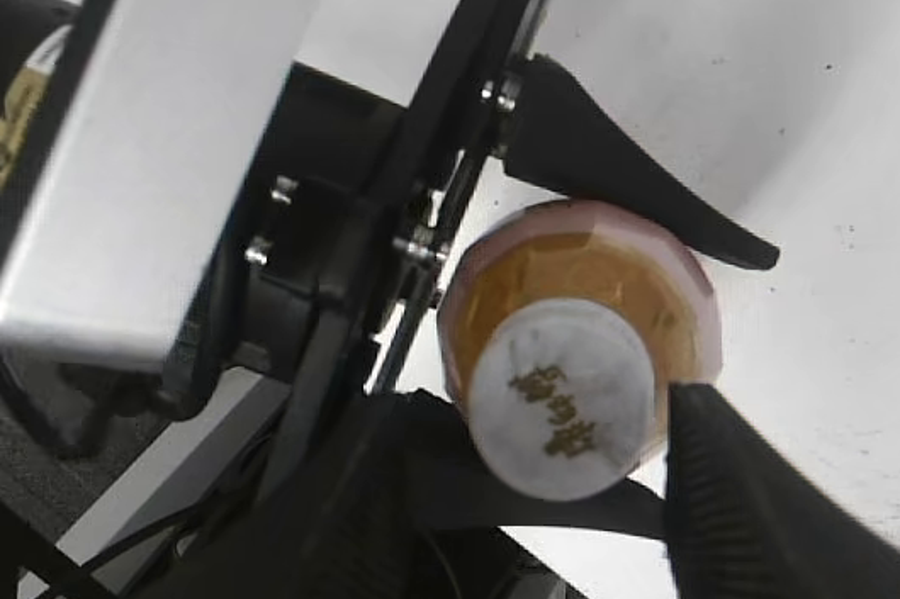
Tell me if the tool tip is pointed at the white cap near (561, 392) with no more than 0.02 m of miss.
yes

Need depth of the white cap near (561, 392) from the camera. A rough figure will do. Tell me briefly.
Its depth is about 0.12 m.

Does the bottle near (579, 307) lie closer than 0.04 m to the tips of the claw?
yes

